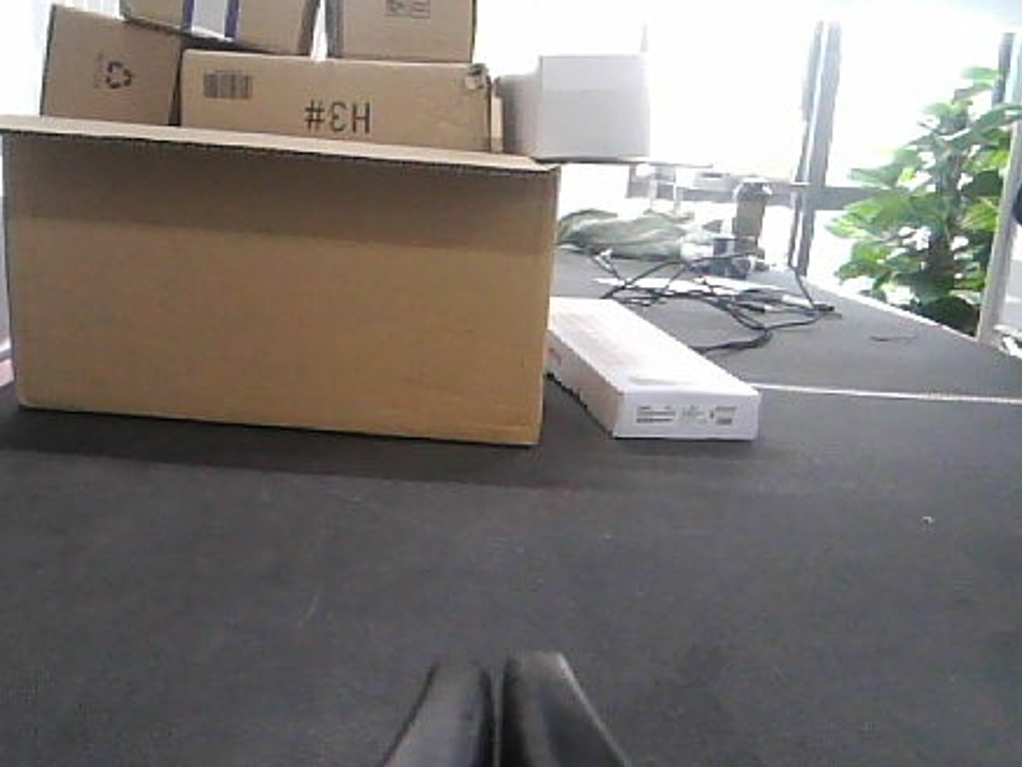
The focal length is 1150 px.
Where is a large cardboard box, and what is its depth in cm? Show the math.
Pixel: (239, 277)
Opposite edges: (7, 259), (548, 301)
Apparent span = √((548 − 7)² + (301 − 259)²) = 543 px
Physical span ≈ 43.9 cm
Distance from the camera = focal length × physical span / apparent span = 1150 × 43.9 / 543 = 93.0 cm
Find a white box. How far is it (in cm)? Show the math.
Pixel: (583, 101)
Opposite edges: (571, 56), (575, 161)
Apparent span = √((575 − 571)² + (161 − 56)²) = 105 px
Physical span ≈ 7.5 cm
Distance from the camera = focal length × physical span / apparent span = 1150 × 7.5 / 105 = 82.1 cm
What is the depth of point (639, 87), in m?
0.867
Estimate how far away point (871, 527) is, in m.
0.849
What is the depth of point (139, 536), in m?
0.726
